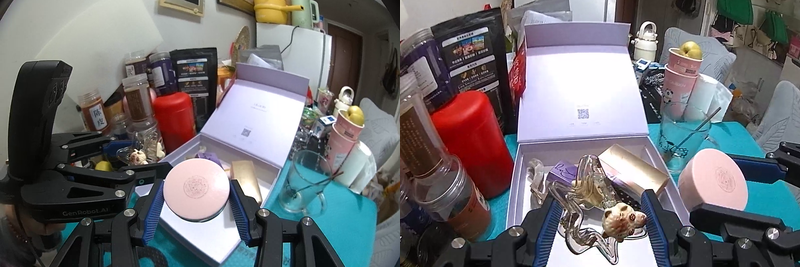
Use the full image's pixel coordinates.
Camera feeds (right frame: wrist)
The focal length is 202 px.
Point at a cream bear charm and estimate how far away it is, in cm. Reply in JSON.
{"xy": [623, 222], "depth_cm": 8.8}
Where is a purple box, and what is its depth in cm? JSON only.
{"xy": [563, 170], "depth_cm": 27.1}
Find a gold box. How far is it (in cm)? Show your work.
Position in the image: (633, 169)
Endpoints: (598, 155), (661, 193)
Size in pixels = √((661 - 598)² + (193 - 155)²) = 74 px
Actual size ≈ 10.3 cm
Depth = focal length × actual size / size in pixels = 202 × 10.3 / 74 = 28.1 cm
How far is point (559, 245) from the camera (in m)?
0.238
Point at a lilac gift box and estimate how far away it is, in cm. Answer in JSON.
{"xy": [584, 88], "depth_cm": 36.0}
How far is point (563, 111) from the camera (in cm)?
33.7
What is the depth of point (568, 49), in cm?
39.4
